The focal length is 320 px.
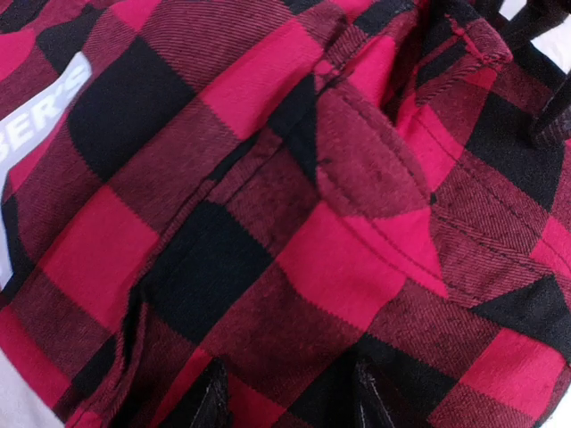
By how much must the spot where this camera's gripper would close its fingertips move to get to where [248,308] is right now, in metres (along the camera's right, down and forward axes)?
(-0.013, -0.023, -0.003)

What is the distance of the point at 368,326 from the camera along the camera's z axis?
0.297 feet

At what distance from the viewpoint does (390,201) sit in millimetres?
87

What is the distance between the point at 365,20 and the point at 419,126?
0.041m

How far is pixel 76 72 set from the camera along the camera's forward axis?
0.322 feet

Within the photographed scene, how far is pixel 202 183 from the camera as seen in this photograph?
9.2cm

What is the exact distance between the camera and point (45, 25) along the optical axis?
0.352ft

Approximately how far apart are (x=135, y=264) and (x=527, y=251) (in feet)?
0.425

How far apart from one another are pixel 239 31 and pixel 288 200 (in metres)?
0.053

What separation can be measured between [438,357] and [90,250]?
114 millimetres

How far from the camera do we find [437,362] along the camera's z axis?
0.084 m

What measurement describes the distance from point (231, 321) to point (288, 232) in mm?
32

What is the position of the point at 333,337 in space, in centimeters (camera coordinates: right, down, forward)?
(1.4, 3.7, 9.0)

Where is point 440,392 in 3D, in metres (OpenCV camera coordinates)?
(0.049, 0.056, 0.080)

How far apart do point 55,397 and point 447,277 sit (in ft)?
0.458

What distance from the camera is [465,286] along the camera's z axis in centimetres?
8.9

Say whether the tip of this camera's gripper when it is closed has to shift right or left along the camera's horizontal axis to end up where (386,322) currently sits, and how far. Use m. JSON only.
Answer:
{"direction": "right", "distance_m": 0.030}

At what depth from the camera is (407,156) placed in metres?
0.084

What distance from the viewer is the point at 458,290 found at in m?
0.090

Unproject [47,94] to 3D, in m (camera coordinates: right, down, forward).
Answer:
(-0.099, -0.050, 0.098)

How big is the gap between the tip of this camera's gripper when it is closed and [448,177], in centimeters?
8.4
